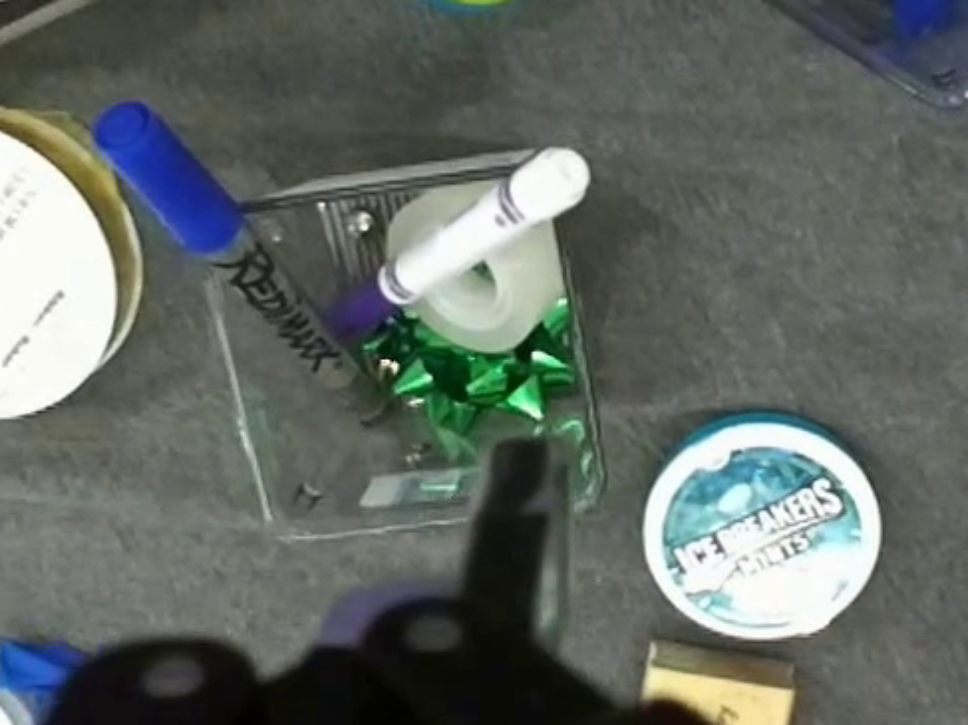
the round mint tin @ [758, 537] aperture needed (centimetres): 7.7
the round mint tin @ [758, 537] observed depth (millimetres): 482
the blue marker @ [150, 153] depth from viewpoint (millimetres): 340
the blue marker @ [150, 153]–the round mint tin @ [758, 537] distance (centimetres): 23.2
